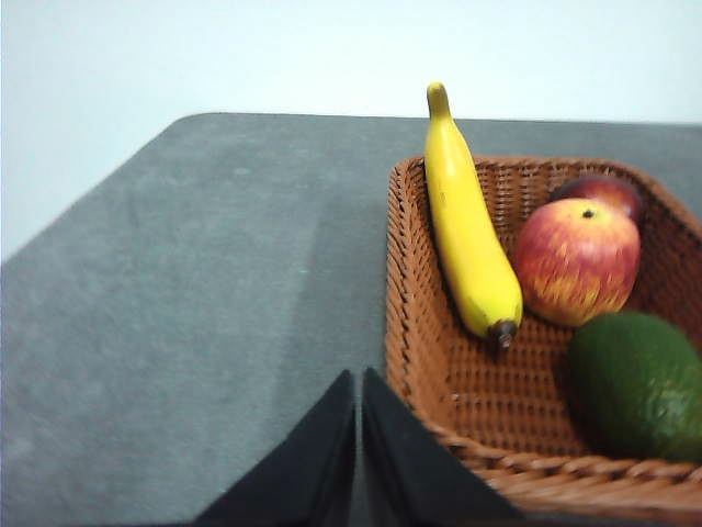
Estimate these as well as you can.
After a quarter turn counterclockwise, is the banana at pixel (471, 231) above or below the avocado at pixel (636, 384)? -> below
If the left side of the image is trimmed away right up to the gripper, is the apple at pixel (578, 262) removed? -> no
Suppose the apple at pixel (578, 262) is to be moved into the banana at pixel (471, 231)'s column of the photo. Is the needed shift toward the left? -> yes
